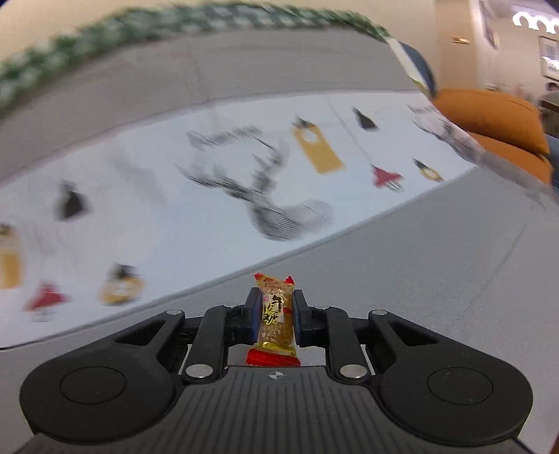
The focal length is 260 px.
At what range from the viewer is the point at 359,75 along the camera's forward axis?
0.57m

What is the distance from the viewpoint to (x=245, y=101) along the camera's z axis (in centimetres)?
44.2

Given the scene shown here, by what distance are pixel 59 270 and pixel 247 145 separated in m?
0.37

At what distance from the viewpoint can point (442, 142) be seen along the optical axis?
1.957 ft

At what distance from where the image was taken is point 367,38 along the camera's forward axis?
24.10 inches

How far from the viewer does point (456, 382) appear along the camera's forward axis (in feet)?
0.14

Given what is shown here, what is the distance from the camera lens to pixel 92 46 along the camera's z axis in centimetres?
29.0

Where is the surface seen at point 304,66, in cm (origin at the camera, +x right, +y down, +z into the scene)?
(6.1, -37.6, 50.2)

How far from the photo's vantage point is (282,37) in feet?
1.58

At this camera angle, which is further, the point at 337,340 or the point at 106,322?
the point at 106,322

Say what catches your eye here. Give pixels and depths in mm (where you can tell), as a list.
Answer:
- grey sofa seat (436, 244): 317 mm
- small sesame candy (274, 314): 124 mm
- orange cushion (489, 115)

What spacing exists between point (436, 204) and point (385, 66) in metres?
0.51

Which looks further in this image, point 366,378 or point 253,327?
point 253,327

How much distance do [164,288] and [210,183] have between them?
18.0cm

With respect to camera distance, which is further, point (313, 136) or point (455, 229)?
point (313, 136)

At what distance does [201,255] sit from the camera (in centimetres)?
32.7

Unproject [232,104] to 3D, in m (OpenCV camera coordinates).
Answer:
(-0.082, -0.235, 0.432)

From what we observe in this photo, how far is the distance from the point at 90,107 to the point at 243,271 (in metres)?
0.39
